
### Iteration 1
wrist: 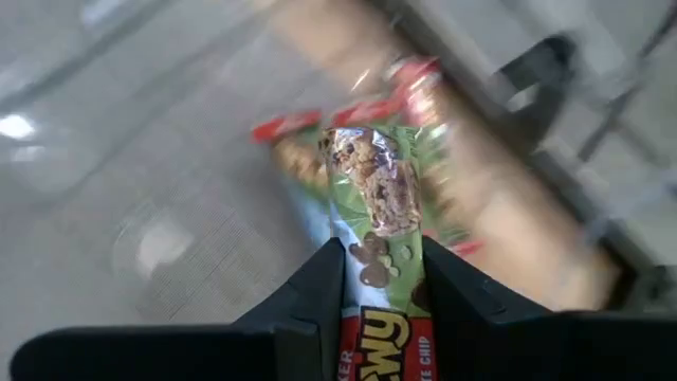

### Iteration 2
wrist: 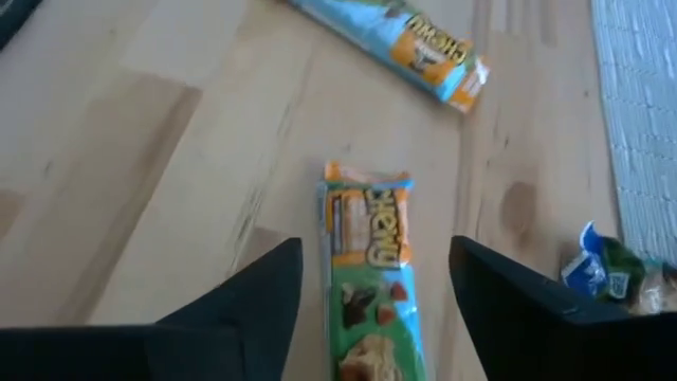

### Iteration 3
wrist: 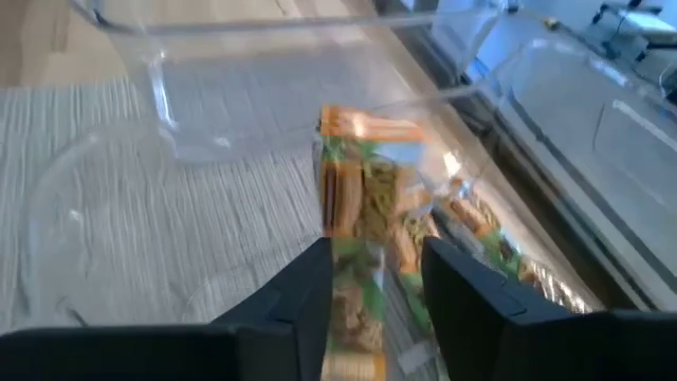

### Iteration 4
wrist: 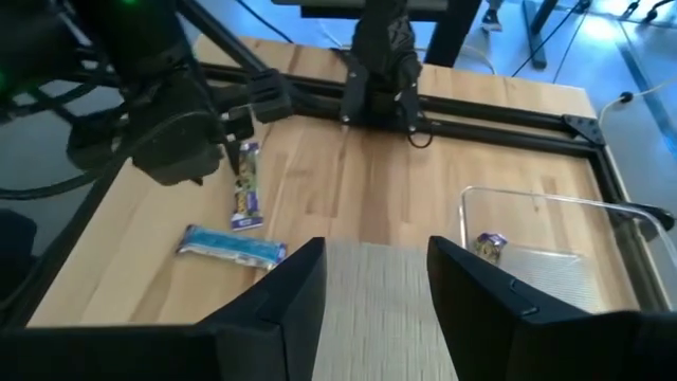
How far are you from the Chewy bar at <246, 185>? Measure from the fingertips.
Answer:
394 millimeters
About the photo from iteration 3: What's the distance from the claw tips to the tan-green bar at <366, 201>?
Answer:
17 millimeters
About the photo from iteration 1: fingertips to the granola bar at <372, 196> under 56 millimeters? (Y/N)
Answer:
Y
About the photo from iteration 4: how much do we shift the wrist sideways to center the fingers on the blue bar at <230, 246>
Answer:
152 millimeters left
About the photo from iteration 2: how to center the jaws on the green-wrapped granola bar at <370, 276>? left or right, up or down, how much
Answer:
1 millimeter left / 16 millimeters down
